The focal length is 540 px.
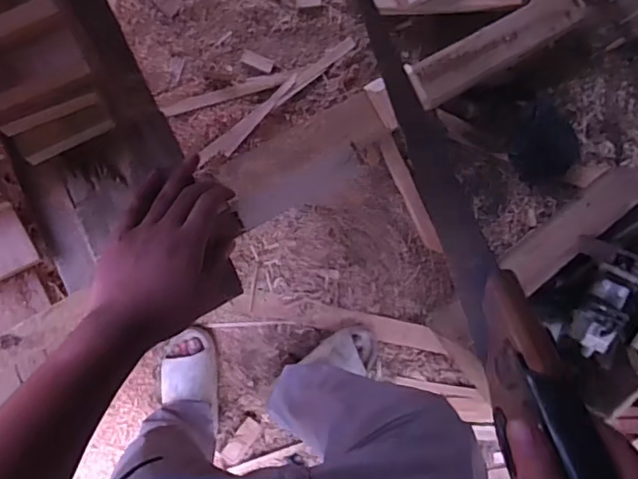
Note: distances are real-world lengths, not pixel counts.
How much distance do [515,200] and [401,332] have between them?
1.513 ft

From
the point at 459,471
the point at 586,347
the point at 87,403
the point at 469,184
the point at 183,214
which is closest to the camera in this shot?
the point at 87,403

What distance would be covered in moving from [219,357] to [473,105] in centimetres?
90.0

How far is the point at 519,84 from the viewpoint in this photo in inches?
56.17

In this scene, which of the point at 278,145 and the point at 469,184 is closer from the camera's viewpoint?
the point at 278,145

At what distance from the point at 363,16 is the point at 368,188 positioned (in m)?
0.442

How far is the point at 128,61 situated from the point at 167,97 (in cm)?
68.9

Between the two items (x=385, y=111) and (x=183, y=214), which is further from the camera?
(x=385, y=111)

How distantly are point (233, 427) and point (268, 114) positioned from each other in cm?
74.8

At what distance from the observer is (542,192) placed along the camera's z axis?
4.755 feet

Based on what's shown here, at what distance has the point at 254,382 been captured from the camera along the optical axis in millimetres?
1320

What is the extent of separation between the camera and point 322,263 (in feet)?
4.267

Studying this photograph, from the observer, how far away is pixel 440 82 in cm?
131.8

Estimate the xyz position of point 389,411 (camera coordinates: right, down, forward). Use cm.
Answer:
(10.3, 25.4, 82.7)

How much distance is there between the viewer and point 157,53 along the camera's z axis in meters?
1.226

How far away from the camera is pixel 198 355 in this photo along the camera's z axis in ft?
4.127

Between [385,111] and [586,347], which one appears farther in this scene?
[385,111]

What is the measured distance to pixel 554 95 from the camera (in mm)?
1458

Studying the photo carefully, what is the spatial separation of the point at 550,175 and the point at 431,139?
1.158 feet

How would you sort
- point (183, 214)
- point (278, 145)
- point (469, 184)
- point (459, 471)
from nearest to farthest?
point (183, 214), point (459, 471), point (278, 145), point (469, 184)

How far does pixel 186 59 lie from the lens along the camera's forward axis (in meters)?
1.238

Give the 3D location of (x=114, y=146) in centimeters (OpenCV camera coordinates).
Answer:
(-20.3, -9.3, 52.2)

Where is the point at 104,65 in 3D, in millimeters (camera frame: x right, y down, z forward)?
(-216, -175, 525)
